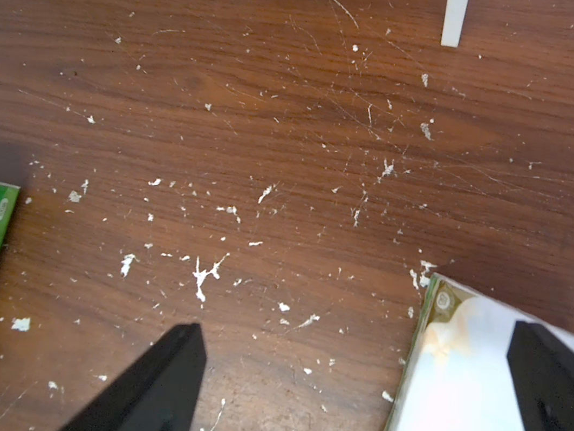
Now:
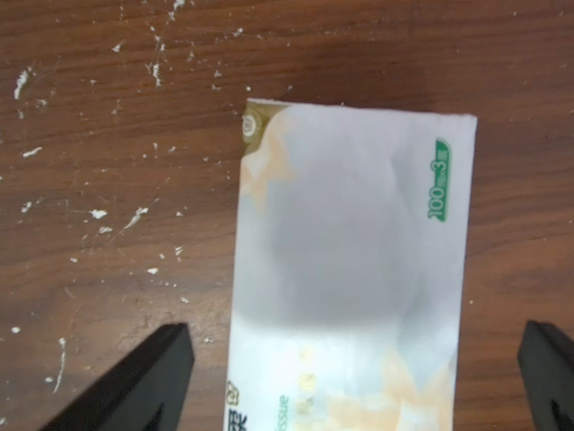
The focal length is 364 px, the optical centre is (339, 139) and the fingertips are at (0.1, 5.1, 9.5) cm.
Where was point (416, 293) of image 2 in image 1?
out of view
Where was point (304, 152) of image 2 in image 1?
[484, 339]
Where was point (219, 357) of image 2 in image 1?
out of view
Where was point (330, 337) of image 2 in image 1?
out of view
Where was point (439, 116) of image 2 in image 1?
out of view
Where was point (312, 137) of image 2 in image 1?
[492, 329]
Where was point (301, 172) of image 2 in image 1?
[478, 353]
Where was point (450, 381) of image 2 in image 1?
out of view
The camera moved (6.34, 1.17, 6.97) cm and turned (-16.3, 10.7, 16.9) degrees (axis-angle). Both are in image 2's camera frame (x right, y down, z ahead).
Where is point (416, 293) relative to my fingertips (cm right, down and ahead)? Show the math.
In image 1: out of view, so can't triangulate
Estimated depth ~ 13.6 cm
Right of the camera ~ 2.9 cm
Down from the camera ~ 5.4 cm
From the fingertips = (right, down, depth) - fingertips = (2.9, 5.4, 13.6) - (0.1, 5.1, 9.5) = (2.8, 0.3, 4.1) cm
Between the fingers? no
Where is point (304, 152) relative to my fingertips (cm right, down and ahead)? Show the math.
In image 1: (484, 339)
Lens distortion: small
Without the rotation = (484, 339) rotated by (16.3, -10.7, -16.9) degrees = (431, 180)
Parallax in x = 431 - 304 = 127 px
Pixels from centre = 431 - 339 = 92 px
Depth = (focal length * move right - pixels from centre * move ahead) / parallax = (364 * 6.34 - 92 * 6.97) / 127 = (2307.76 - 641.24) / 127 = 1666.52 / 127 = 13.1 cm
Right of the camera = (x - centre x) * depth / focal length = (304 - 339) * 13.1 / 364 = -1.3 cm
Down from the camera = (y - centre y) * depth / focal length = (152 - 139) * 13.1 / 364 = 0.5 cm
From the fingertips = (right, down, depth) - fingertips = (-1.3, 0.5, 13.1) - (0.1, 5.1, 9.5) = (-1.4, -4.6, 3.6) cm
Between the fingers? no
